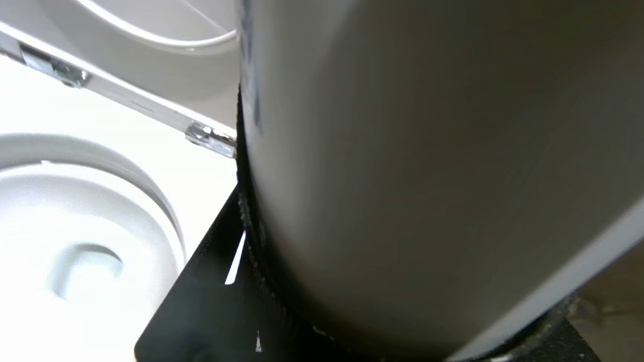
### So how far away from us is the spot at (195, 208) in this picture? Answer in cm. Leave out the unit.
40.1

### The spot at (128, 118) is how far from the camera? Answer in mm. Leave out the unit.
415

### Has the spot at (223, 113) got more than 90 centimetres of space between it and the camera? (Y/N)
N

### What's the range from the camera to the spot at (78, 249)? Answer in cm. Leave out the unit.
51.1

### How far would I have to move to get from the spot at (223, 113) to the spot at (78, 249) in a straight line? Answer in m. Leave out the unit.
0.312

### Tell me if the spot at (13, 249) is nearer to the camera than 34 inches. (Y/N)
Y

